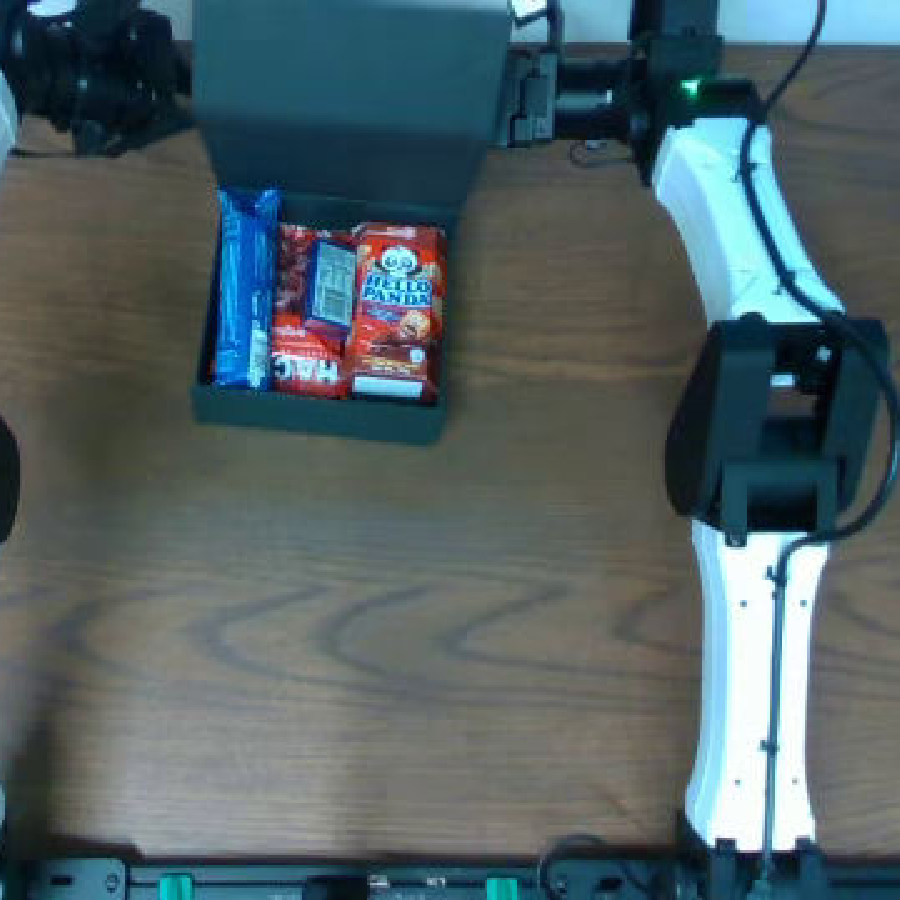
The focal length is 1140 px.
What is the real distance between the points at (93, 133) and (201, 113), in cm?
7.8
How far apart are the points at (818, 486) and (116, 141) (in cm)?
50.3
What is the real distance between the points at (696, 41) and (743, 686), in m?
0.431
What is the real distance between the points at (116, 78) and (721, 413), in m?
0.435
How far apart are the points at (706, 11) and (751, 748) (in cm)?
48.1
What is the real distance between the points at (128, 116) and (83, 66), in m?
0.046
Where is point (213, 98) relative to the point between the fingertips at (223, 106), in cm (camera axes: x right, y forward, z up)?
-0.6, -1.4, 0.1
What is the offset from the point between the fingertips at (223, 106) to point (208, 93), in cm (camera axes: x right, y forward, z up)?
-1.0, -1.8, 0.4
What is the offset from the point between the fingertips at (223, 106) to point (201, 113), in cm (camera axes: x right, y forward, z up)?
-1.4, -2.8, -1.4
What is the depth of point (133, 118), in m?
0.760
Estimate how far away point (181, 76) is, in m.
0.812
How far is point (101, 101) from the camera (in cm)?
74.9
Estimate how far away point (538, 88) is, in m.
0.838
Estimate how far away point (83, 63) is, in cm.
73.3
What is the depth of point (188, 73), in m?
0.808
